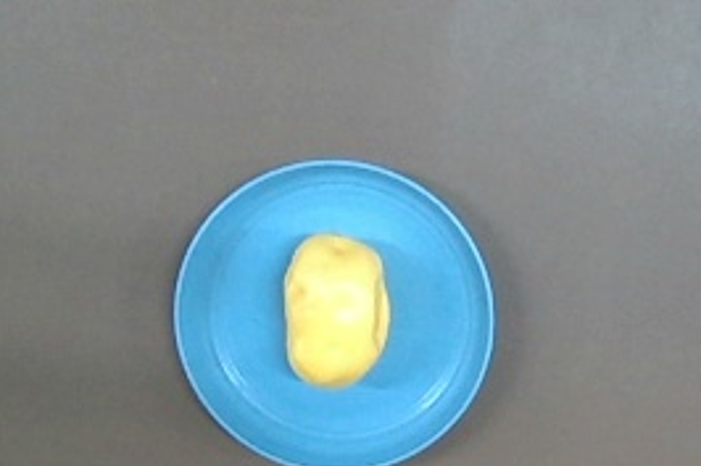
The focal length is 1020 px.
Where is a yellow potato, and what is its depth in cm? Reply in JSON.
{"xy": [338, 285], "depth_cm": 60.4}
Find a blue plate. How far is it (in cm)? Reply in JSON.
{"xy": [367, 427], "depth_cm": 66.2}
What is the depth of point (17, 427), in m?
0.674
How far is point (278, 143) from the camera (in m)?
0.643
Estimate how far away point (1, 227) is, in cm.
65.2
